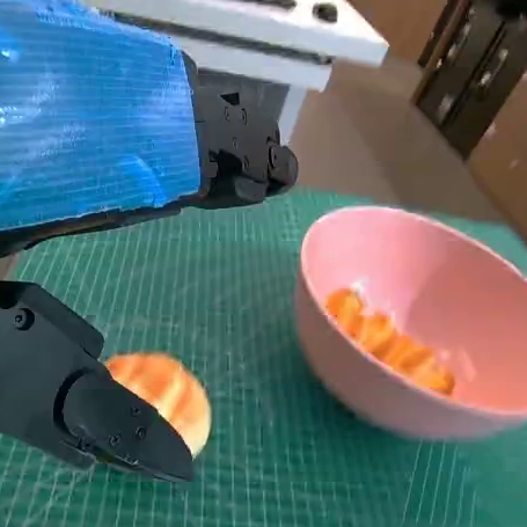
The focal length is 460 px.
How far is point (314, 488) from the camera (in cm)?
29.1
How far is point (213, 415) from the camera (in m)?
0.31
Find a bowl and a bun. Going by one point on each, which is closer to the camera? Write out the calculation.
Bowl: at (487, 348), depth ≈ 34.3 cm
Bun: at (173, 393), depth ≈ 27.1 cm
Compare the depths: 27.1 < 34.3
Answer: bun
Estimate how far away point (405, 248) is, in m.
0.38
